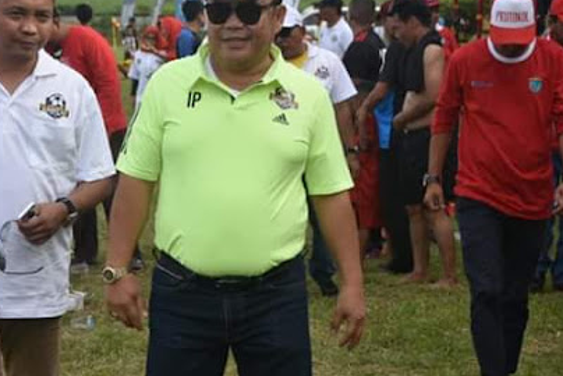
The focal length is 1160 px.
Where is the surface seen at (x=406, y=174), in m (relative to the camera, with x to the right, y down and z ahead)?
(1.00, -0.11, 9.29)

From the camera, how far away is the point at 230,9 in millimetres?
3780

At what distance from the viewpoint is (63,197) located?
4.28m

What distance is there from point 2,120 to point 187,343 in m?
1.07

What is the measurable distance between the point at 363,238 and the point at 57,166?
20.1 feet

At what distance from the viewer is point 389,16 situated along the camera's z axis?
970 centimetres

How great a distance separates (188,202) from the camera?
3.73 m

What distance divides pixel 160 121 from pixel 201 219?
1.15 feet

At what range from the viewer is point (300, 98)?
382cm

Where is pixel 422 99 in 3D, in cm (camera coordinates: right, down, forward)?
(108, -67, 887)

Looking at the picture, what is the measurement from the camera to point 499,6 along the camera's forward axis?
19.1 ft

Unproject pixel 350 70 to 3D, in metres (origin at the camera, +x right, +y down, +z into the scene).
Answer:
(0.63, -1.07, 10.56)

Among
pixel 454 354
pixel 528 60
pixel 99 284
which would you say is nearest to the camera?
pixel 528 60

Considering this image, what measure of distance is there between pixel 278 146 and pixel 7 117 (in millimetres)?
1052

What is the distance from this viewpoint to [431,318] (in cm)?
818

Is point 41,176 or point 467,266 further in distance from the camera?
point 467,266

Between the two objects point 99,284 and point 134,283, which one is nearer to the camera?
point 134,283

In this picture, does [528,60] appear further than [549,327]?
No

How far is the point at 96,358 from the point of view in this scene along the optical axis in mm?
7163

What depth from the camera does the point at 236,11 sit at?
149 inches

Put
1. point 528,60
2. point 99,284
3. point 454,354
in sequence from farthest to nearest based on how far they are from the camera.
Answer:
point 99,284 → point 454,354 → point 528,60

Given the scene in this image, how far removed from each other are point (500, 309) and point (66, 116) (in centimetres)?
266

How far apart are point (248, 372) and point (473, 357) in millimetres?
3560
